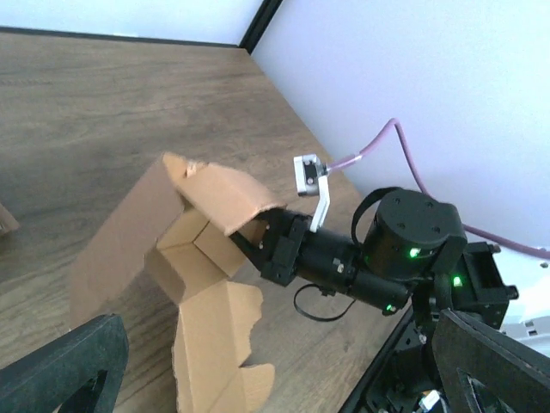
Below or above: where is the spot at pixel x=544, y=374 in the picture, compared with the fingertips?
The spot at pixel x=544, y=374 appears below the fingertips in the picture.
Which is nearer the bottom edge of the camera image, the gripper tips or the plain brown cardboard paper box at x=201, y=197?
The gripper tips are closer to the bottom edge than the plain brown cardboard paper box at x=201, y=197.
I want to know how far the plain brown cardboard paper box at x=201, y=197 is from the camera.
It's 23.3 centimetres away.
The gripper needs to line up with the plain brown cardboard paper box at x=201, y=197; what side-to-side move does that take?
Looks like 5.4 centimetres left.
